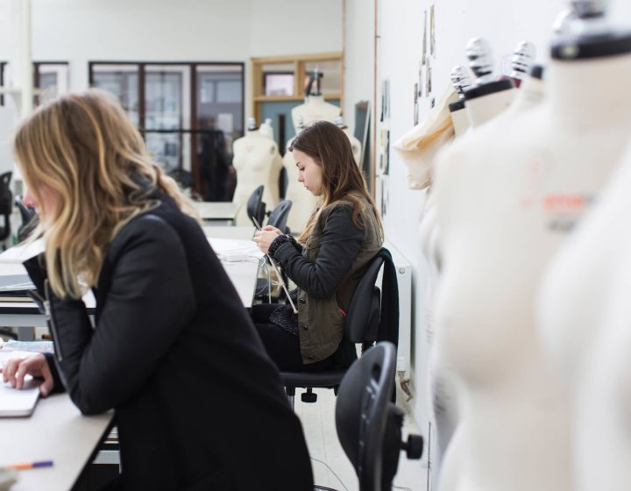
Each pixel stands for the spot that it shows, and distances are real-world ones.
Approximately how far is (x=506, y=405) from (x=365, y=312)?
1.40 m

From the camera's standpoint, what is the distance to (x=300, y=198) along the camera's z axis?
6.61m

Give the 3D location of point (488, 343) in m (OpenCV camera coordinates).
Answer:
(0.18, 0.10, 0.82)

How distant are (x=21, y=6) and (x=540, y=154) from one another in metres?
7.58

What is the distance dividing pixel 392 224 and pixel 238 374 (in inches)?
131

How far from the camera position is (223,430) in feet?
4.33

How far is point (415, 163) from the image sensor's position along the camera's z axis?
5.36 feet

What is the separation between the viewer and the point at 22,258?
120 inches

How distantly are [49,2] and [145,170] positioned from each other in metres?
9.03

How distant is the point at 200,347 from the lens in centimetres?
131

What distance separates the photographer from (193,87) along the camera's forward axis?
32.3 feet

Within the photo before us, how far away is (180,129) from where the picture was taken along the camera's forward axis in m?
9.93

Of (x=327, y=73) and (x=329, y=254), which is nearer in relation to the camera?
(x=329, y=254)

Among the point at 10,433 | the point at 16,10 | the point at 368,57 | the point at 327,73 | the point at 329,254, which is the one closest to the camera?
the point at 10,433

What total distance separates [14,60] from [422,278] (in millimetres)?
5922

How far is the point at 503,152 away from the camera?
0.82 meters

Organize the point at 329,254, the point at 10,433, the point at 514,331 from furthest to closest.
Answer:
the point at 329,254
the point at 10,433
the point at 514,331

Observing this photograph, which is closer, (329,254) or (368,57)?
(329,254)

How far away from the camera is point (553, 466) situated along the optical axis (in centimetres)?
85

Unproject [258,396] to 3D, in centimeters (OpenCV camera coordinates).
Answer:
(-10, 26, 134)

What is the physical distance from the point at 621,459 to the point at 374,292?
1680 mm

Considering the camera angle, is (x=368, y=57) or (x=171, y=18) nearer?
(x=368, y=57)

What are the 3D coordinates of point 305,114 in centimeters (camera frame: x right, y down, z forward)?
(-8, -108, 639)
